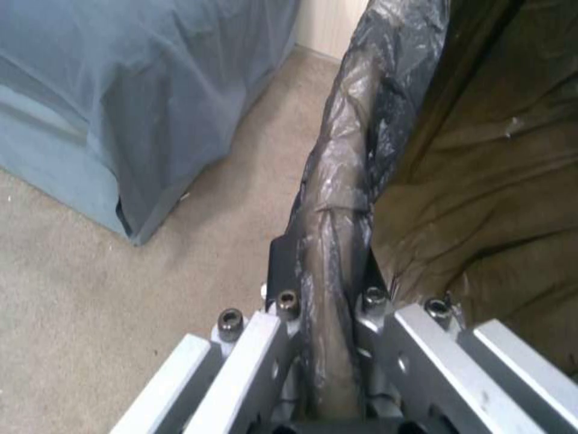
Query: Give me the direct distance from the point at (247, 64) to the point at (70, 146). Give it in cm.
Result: The real-world distance between the point at (247, 64) and the point at (70, 146) is approximately 28.4 cm.
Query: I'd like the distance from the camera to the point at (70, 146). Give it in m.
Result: The point at (70, 146) appears at a camera distance of 0.407 m.
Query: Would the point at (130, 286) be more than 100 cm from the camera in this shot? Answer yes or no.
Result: No.
